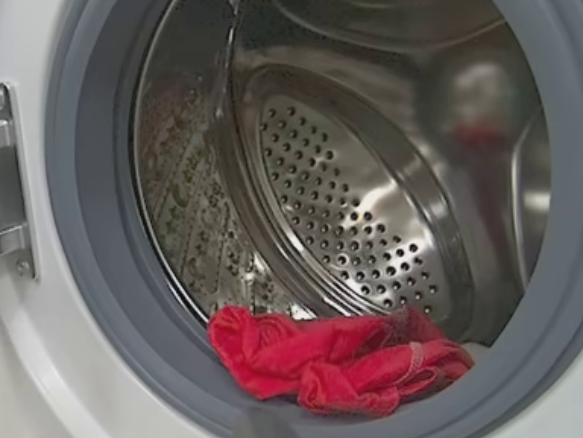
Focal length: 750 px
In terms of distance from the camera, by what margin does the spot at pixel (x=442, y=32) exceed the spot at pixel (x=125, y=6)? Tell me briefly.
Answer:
Approximately 272 mm.
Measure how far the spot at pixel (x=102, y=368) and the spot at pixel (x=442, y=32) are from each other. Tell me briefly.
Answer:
It comes to 417 mm.
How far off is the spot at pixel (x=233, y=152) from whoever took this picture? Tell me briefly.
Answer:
It's about 857 mm away.
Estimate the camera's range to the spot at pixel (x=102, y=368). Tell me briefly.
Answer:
Approximately 531 mm.
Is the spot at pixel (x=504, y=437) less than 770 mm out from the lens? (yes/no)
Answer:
Yes.
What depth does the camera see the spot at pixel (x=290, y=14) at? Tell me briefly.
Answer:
Estimated at 802 mm.
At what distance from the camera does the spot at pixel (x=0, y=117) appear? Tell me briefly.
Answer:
Maybe 512 mm.
